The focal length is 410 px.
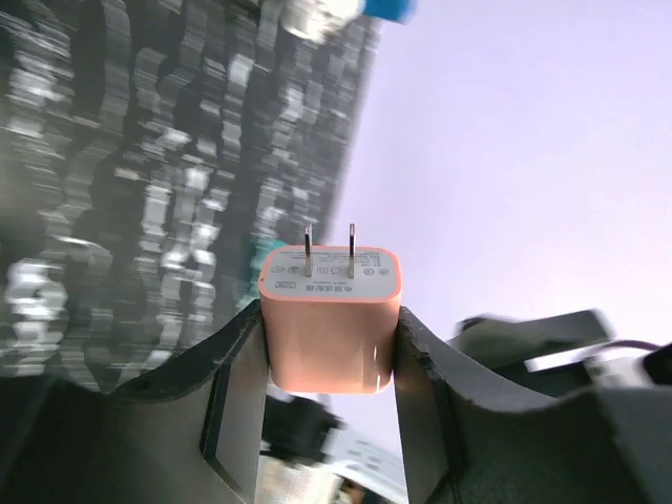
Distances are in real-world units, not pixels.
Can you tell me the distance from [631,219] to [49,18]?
789mm

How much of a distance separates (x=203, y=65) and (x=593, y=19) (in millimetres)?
643

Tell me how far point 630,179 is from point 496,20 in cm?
34.6

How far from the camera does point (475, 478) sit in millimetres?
65

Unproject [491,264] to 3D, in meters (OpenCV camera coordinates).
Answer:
(0.286, 0.015, 0.757)

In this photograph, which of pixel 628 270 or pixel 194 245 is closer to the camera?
pixel 194 245

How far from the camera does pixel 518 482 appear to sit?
0.054 m

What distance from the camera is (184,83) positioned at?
0.315 metres

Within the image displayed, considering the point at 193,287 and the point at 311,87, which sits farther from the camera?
the point at 311,87

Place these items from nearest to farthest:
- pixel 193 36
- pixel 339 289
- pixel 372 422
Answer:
1. pixel 339 289
2. pixel 193 36
3. pixel 372 422

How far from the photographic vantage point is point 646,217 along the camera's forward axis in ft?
2.179

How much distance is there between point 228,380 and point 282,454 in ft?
1.759

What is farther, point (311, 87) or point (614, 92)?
point (614, 92)

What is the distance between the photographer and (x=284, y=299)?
4.44 inches

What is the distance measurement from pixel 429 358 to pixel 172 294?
0.339m

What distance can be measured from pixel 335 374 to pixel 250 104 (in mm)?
347

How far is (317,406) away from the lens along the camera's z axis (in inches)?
22.59

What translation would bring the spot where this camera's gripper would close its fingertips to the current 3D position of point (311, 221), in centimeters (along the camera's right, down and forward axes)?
(-4.0, -7.6, 51.3)

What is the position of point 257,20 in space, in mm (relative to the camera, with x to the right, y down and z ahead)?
(-74, -217, 374)

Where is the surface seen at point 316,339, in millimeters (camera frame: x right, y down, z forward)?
(-6, 25, 120)

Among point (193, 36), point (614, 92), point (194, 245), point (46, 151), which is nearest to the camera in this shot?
point (46, 151)

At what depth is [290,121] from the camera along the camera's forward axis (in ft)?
1.624

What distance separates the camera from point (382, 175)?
79.4 cm

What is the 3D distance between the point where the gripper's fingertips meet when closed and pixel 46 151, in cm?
20.1

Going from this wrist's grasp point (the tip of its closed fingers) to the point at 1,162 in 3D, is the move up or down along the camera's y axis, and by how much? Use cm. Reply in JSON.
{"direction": "up", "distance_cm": 6.8}

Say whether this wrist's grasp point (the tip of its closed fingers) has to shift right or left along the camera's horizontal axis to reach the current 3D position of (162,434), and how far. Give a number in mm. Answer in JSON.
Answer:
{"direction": "left", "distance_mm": 20}

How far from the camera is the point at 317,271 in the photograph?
123mm
